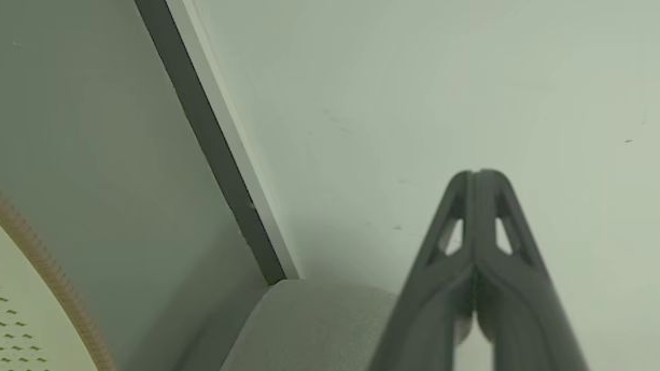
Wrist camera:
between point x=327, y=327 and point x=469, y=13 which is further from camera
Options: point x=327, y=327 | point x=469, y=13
point x=327, y=327
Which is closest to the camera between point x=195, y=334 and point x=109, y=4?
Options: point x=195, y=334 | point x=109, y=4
point x=109, y=4
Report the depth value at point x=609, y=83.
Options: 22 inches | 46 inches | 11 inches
22 inches
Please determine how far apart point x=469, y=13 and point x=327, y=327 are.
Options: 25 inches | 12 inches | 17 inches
17 inches
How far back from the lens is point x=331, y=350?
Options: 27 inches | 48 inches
27 inches
